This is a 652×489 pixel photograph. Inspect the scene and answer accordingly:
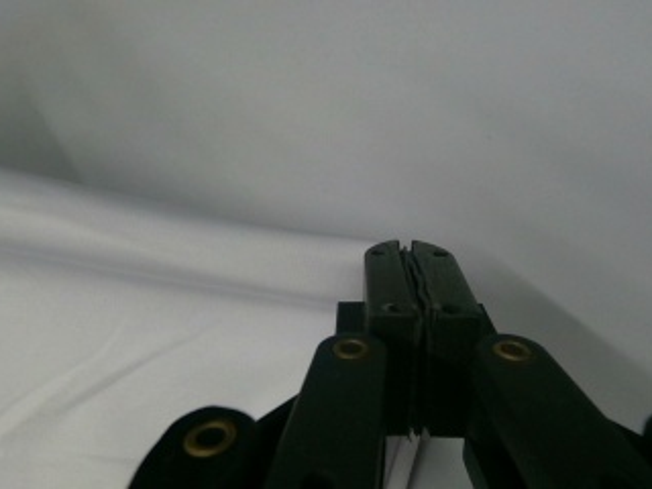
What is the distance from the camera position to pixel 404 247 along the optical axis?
131 millimetres

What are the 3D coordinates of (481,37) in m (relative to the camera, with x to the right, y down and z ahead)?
(0.060, -0.079, 0.165)

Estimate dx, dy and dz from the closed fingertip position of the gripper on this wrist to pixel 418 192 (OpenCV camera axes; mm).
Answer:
(13, -24, 32)

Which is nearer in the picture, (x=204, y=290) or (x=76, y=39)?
(x=204, y=290)

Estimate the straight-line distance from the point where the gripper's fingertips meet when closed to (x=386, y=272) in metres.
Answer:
0.02

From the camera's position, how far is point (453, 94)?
0.508ft

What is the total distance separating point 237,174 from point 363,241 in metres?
0.06

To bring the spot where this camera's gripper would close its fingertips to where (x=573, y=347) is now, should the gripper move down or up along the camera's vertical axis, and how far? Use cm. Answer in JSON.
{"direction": "down", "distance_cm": 2.0}

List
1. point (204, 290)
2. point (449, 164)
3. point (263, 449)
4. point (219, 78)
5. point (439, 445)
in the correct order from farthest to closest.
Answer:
point (219, 78) → point (204, 290) → point (449, 164) → point (439, 445) → point (263, 449)

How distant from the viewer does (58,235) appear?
0.19 m

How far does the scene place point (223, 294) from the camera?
163mm

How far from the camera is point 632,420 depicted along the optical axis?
9.8cm

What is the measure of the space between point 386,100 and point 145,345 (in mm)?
126

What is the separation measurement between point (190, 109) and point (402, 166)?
0.10 metres

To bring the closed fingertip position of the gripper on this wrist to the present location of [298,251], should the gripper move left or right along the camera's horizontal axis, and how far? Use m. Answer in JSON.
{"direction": "left", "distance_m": 0.026}

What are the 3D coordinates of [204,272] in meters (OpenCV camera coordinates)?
(-0.044, 0.010, 0.167)

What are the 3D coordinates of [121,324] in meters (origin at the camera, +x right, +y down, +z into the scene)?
(-0.076, 0.030, 0.172)

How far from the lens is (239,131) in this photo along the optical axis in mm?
184

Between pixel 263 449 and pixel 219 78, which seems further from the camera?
pixel 219 78

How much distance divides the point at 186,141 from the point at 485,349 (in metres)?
0.16

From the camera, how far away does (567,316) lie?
112 mm

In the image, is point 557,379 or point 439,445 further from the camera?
point 439,445

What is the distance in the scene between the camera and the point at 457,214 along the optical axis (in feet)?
0.44

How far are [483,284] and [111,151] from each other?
172 mm

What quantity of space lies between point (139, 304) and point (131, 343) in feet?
0.05

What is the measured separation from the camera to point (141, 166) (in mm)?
195

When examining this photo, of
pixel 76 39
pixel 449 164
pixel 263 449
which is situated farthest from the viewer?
pixel 76 39
